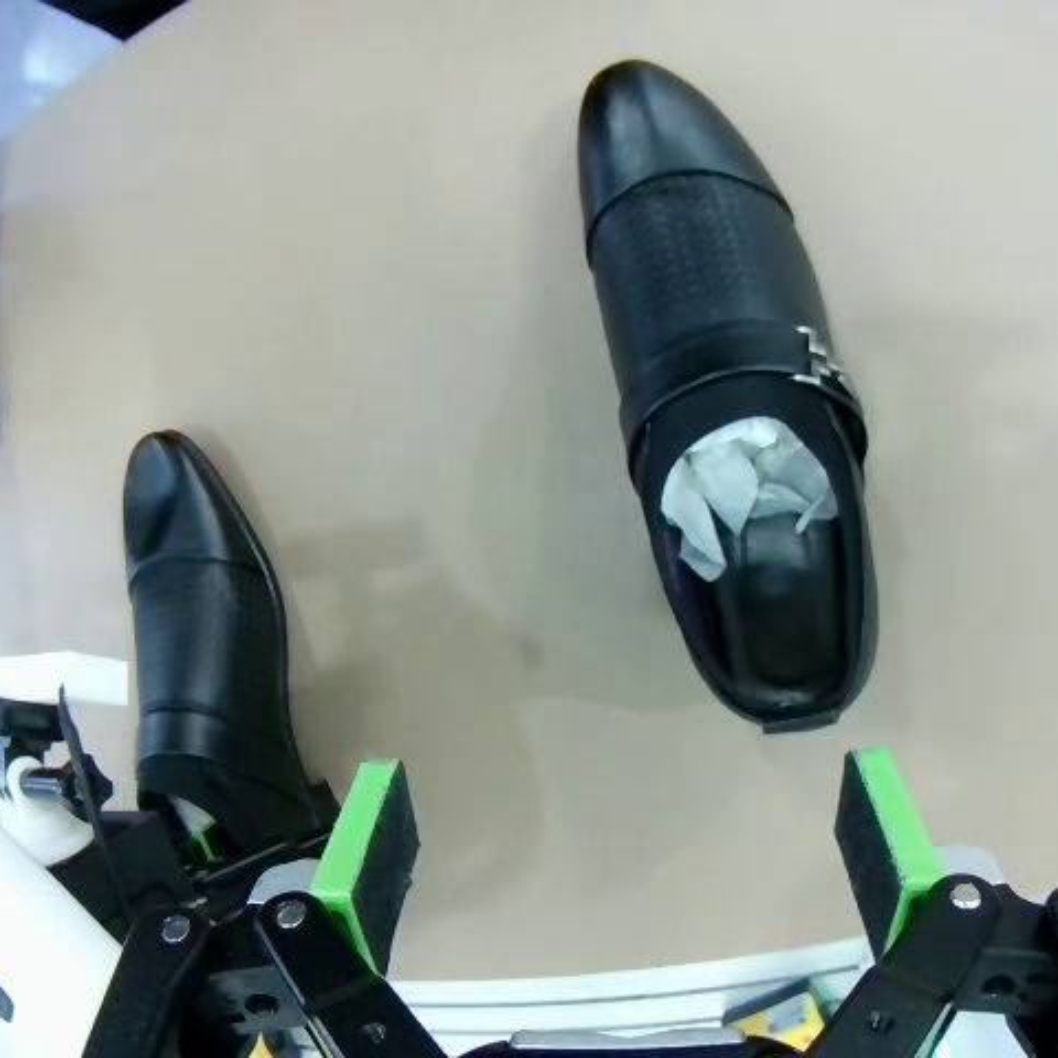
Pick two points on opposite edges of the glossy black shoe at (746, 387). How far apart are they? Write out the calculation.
Physical size ≈ 7.5 cm
Edges: (621, 413), (837, 370)
Size in the image = sqrt((837 - 621)^2 + (413 - 370)^2) = 220 px
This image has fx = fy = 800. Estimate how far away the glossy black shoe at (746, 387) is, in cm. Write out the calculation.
Distance from the camera = focal length * physical size / size in the image = 800 * 7.5 / 220 = 27.3 cm
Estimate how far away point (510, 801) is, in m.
0.38
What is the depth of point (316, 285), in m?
0.36
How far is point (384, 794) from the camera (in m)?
0.13
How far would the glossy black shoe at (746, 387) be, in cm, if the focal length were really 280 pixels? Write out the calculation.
Distance from the camera = focal length * physical size / size in the image = 280 * 7.5 / 220 = 9.5 cm
